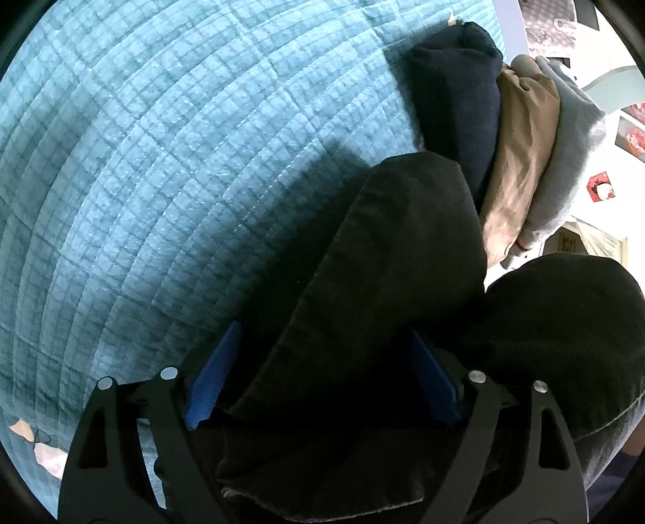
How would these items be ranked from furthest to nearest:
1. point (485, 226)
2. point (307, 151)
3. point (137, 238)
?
point (485, 226)
point (307, 151)
point (137, 238)

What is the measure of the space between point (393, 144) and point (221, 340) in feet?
0.723

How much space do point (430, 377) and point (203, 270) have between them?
140mm

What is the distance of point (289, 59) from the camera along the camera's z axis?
0.397ft

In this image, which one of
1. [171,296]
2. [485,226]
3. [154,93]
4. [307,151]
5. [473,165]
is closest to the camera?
[154,93]

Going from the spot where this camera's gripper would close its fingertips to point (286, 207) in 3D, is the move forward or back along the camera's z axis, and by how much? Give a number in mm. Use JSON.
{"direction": "forward", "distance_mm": 41}

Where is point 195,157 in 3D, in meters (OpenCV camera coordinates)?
(-0.070, -0.057, 0.116)

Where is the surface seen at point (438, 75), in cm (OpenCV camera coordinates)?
(10.4, -16.4, 15.8)

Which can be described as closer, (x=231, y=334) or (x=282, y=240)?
(x=231, y=334)

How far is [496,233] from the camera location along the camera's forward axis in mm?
282

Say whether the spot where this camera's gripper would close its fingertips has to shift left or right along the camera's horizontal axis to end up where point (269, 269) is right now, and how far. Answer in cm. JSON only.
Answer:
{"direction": "left", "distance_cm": 3.8}

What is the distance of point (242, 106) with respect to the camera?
0.392ft

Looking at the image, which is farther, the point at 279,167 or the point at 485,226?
the point at 485,226

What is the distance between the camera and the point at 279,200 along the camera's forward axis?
16.5cm

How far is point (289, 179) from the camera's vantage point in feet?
0.537

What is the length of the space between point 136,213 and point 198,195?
3.8cm

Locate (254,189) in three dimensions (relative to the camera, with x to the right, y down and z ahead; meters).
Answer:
(-0.042, -0.045, 0.149)

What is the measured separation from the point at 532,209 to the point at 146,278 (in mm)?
414

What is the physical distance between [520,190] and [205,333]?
0.356m

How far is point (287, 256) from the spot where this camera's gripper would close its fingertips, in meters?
0.074

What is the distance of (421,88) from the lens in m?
0.186

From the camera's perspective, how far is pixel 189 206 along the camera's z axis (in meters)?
0.126

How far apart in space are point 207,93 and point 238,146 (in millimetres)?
39

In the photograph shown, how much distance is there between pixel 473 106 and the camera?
0.153 m

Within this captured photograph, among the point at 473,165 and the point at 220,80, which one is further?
the point at 473,165

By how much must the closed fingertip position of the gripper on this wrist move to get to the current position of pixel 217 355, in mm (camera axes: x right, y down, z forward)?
(-39, 1, -48)

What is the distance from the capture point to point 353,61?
0.150m
